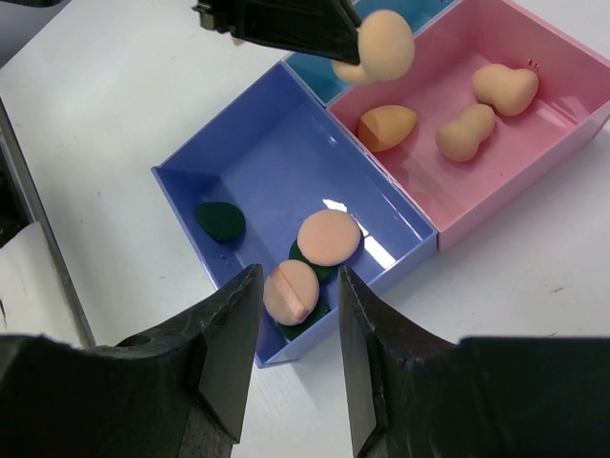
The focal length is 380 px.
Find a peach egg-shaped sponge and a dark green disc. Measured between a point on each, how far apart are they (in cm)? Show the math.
Peach egg-shaped sponge: at (386, 43), depth ≈ 22.0 cm
Dark green disc: at (221, 219), depth ≈ 38.3 cm
Gap across the image ≈ 17.0 cm
Depth gap = 38.3 - 22.0 = 16.3 cm
Total distance = √(gap across the image² + depth gap²) = √(17.0² + 16.3²) = 23.6 cm
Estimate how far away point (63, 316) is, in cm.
44.3
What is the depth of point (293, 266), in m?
0.347
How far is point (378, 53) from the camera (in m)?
0.222
